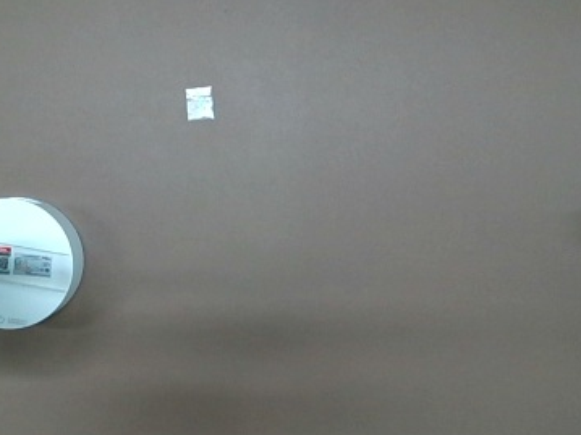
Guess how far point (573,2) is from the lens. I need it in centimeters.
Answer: In this image, the depth of point (573,2) is roughly 59.7cm.
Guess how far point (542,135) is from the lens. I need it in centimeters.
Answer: In this image, the depth of point (542,135) is roughly 60.0cm.
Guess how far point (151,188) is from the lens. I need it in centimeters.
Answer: In this image, the depth of point (151,188) is roughly 57.2cm.
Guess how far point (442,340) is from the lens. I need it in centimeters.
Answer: In this image, the depth of point (442,340) is roughly 60.0cm.
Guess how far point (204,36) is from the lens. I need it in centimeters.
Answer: In this image, the depth of point (204,36) is roughly 57.1cm.
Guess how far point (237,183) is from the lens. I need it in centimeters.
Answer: In this image, the depth of point (237,183) is roughly 57.9cm.
